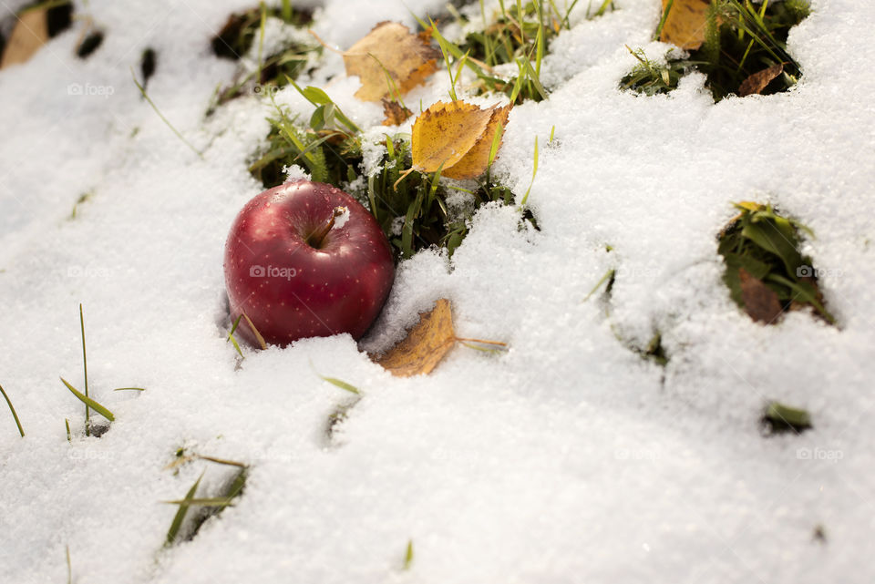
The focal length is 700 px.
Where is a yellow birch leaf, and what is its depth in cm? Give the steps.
Position in the image: (390, 60)
Edge pixels: (346, 71), (439, 51)
Apparent span = √((439 − 346)² + (71 − 51)²) = 95 px
True span ≈ 5.1 cm
Distance from the camera = focal length × true span / apparent span = 700 × 5.1 / 95 = 37.6 cm
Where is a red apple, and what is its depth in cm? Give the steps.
Position in the image: (305, 264)
Edge pixels: (225, 275), (391, 253)
Apparent span = √((391 − 225)² + (275 − 253)²) = 167 px
True span ≈ 7.2 cm
Distance from the camera = focal length × true span / apparent span = 700 × 7.2 / 167 = 30.2 cm
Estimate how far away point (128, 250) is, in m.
0.366
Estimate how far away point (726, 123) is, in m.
0.308
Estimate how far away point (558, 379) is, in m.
0.272
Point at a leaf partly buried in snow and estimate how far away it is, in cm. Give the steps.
Position in the image: (456, 138)
Edge pixels: (413, 157), (509, 112)
Apparent span = √((509 − 413)² + (157 − 112)²) = 106 px
True span ≈ 4.8 cm
Distance from the camera = focal length × true span / apparent span = 700 × 4.8 / 106 = 31.7 cm
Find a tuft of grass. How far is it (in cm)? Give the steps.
Position in the image: (386, 185)
Edge pixels: (272, 130), (534, 223)
Apparent span = √((534 − 272)² + (223 − 130)²) = 278 px
True span ≈ 13.5 cm
Distance from the camera = focal length × true span / apparent span = 700 × 13.5 / 278 = 34.0 cm
